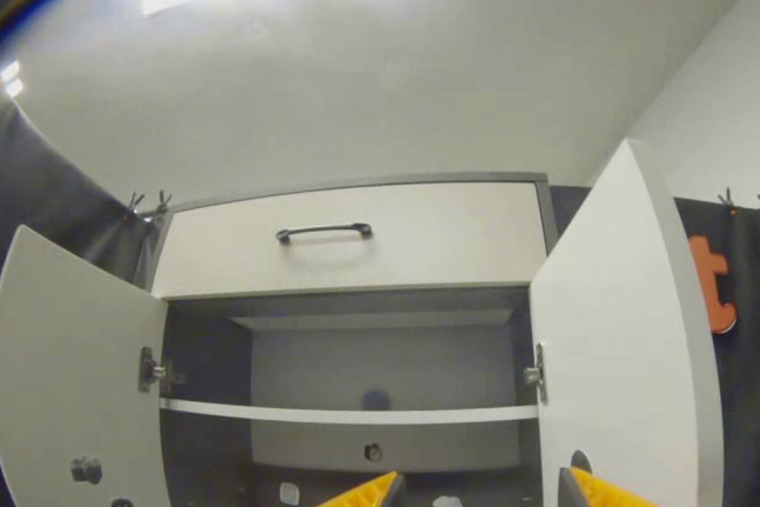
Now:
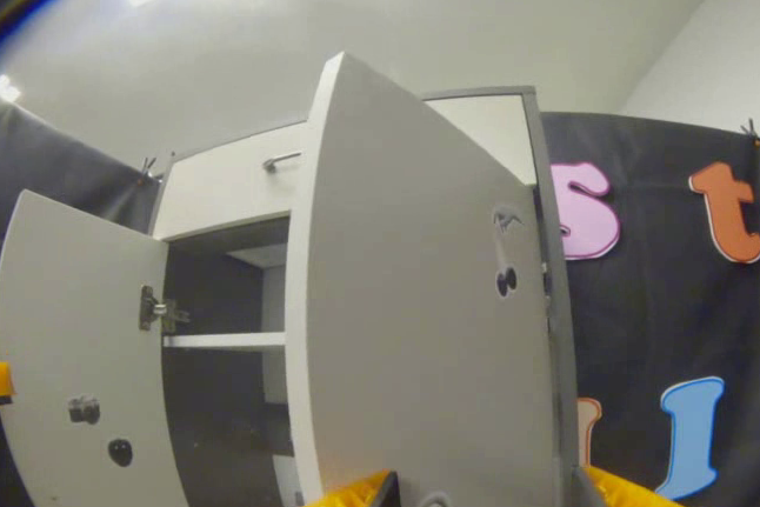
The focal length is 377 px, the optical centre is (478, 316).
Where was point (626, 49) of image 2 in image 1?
[605, 112]
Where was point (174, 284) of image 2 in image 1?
[171, 344]
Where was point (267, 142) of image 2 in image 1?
[280, 208]
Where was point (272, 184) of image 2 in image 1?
[286, 257]
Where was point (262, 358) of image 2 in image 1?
[251, 425]
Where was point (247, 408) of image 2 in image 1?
[238, 471]
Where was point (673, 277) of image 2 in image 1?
hidden
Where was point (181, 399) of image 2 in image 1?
[178, 461]
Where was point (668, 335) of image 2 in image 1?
hidden
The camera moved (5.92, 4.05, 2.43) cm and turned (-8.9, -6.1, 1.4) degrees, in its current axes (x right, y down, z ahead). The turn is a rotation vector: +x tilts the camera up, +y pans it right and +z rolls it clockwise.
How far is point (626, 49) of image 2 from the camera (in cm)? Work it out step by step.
In image 1: (605, 112)
Lens distortion: too large to triangulate
Depth ≈ 139.5 cm
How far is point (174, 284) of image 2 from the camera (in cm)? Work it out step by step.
In image 1: (171, 344)
Lens distortion: too large to triangulate
Depth ≈ 40.2 cm
